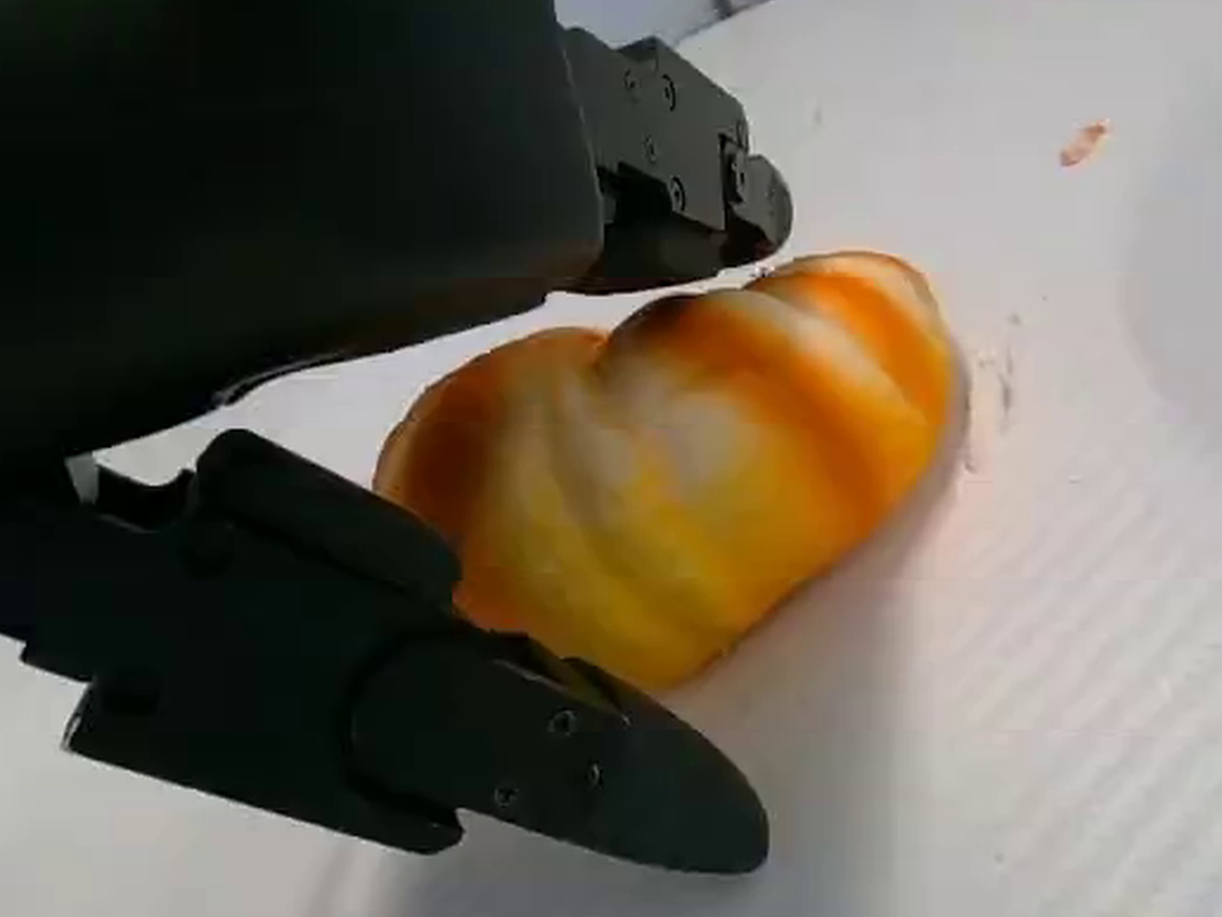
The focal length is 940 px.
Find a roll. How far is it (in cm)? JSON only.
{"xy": [678, 494], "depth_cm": 13.3}
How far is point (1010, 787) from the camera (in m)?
0.114
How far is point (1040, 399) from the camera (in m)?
0.159
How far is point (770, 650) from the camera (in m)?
0.152
